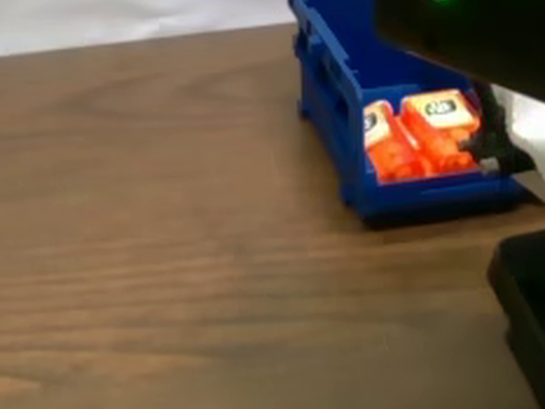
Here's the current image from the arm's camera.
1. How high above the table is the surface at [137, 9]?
It's 1.1 in up.
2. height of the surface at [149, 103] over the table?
Its height is 0.0 in.
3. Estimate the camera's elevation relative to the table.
The camera is at 10.0 in.
